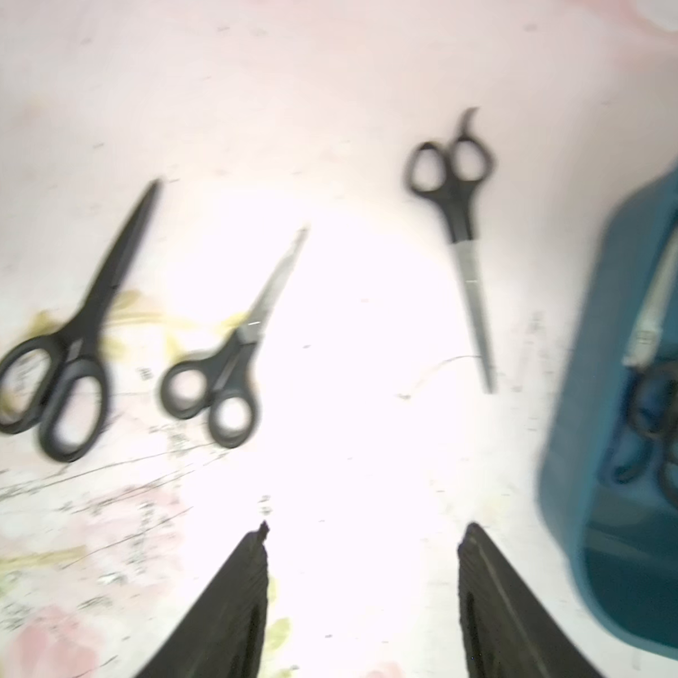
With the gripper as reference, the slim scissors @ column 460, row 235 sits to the right.
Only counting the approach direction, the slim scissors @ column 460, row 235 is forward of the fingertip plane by 7 in.
